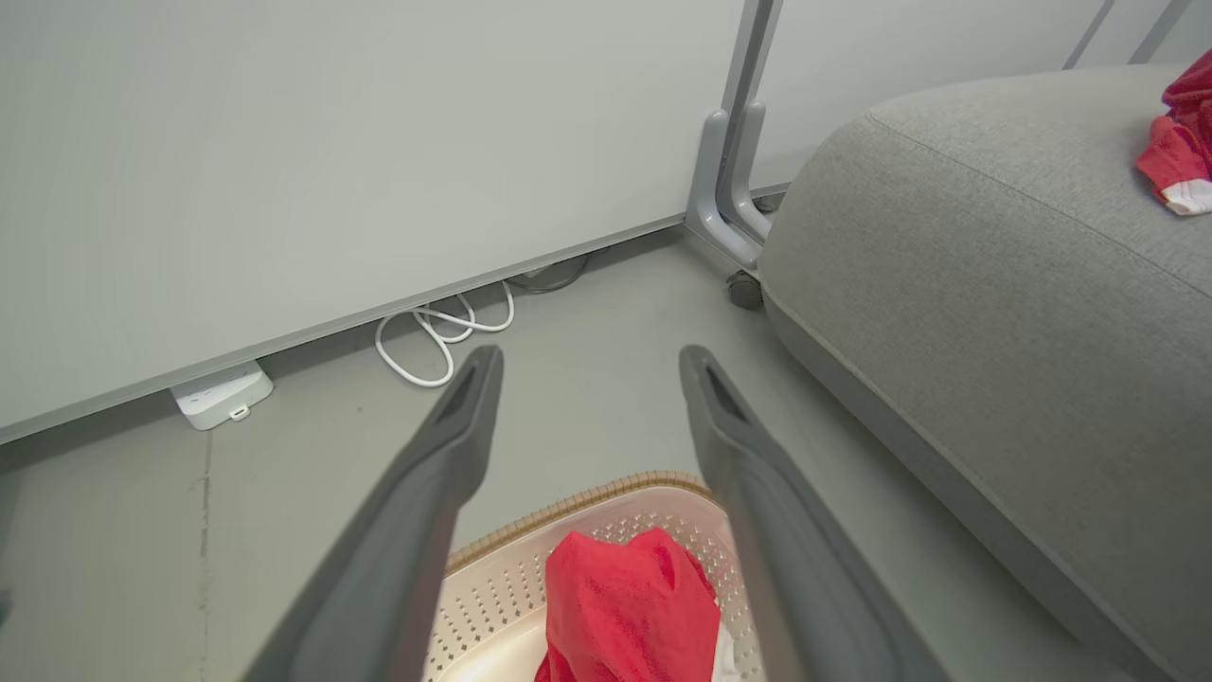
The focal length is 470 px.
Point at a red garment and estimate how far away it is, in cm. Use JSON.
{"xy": [629, 605], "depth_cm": 28.9}
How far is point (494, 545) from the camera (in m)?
0.322
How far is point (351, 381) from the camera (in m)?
0.601
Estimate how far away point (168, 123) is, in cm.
36.5
